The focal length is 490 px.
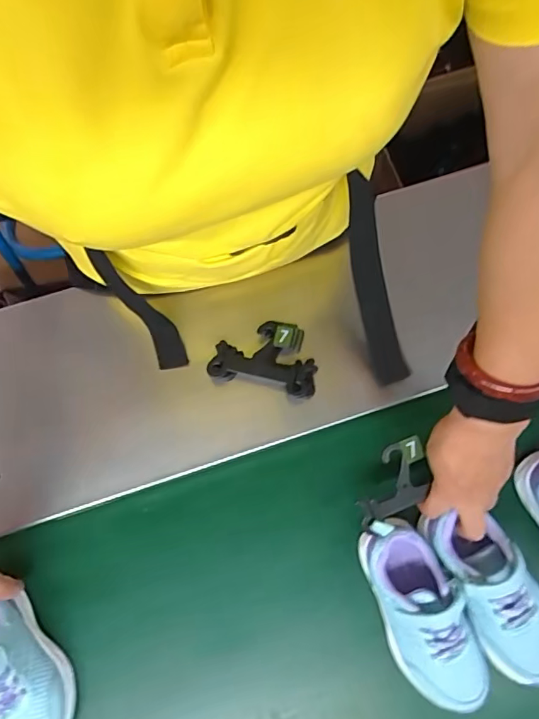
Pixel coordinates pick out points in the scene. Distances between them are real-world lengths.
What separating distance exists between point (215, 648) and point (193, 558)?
3.15 inches

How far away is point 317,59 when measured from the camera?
0.211 m

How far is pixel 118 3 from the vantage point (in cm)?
17.6

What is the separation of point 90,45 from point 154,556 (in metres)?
0.432

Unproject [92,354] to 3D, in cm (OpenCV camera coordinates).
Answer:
(-23.9, -0.7, 67.0)

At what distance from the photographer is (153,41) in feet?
0.618

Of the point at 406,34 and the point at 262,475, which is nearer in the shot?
the point at 406,34

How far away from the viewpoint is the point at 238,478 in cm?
50.5

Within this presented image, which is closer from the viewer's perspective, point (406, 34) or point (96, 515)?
point (406, 34)

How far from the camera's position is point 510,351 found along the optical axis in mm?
324

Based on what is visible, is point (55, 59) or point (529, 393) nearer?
point (55, 59)

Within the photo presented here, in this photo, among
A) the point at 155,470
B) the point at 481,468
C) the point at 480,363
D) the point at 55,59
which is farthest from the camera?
the point at 155,470

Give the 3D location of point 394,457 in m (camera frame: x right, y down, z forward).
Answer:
(0.115, 0.090, 0.454)

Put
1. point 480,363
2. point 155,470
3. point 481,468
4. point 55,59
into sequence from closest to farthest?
point 55,59 < point 480,363 < point 481,468 < point 155,470

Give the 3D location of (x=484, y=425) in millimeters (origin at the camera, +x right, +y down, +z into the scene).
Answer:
(163, 50, 374)

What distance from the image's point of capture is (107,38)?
0.604 feet

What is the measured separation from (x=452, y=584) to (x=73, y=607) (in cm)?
35.3

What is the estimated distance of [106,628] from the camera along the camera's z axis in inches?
18.46

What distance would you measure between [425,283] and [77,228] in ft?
1.309

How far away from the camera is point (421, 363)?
0.538 meters

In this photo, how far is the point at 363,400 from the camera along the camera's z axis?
0.586m

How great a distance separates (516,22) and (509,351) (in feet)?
0.609

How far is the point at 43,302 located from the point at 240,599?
445 mm
